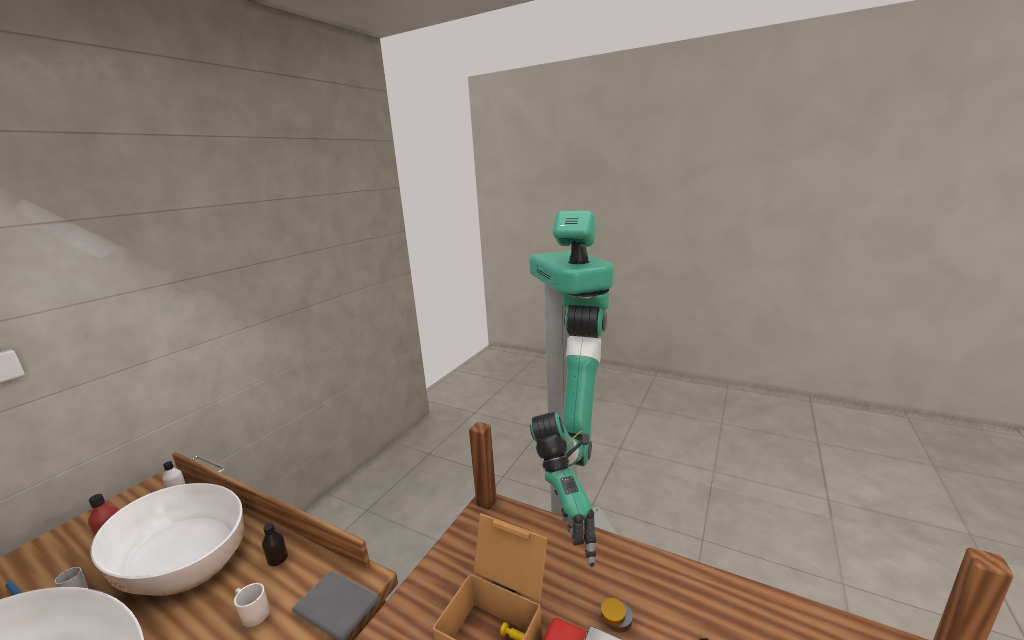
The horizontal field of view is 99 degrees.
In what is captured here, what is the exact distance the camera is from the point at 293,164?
7.778 feet

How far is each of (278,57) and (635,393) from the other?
3.356 meters

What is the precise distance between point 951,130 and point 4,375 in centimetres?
481.7

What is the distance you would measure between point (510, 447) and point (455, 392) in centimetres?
99.5

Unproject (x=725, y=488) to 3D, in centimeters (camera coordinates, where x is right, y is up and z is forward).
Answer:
(128.4, -101.3, 266.6)

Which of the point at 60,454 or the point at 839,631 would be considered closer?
the point at 839,631

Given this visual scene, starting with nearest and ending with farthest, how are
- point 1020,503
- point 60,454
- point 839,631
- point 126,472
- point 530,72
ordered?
point 839,631 < point 60,454 < point 126,472 < point 1020,503 < point 530,72

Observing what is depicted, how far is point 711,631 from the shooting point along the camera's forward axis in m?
1.062

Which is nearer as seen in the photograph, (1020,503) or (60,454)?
(60,454)

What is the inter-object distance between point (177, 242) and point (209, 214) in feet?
0.627

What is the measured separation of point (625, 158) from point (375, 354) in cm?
254.8

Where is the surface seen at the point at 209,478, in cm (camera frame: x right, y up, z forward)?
(-116.2, -60.9, 170.3)

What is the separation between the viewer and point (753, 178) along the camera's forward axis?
3.317m

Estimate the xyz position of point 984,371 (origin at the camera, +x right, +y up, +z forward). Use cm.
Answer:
(323.9, -35.3, 303.9)

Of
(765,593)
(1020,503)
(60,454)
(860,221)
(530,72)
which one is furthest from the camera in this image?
(530,72)

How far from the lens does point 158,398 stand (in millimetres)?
1936

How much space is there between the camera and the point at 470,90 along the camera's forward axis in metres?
4.154

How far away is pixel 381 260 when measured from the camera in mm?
3012

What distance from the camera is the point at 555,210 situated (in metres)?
4.132

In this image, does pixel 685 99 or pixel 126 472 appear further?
pixel 685 99

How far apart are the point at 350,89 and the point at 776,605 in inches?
120.26

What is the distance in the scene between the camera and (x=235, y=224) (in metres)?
2.141

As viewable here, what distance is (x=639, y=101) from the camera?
11.528 feet
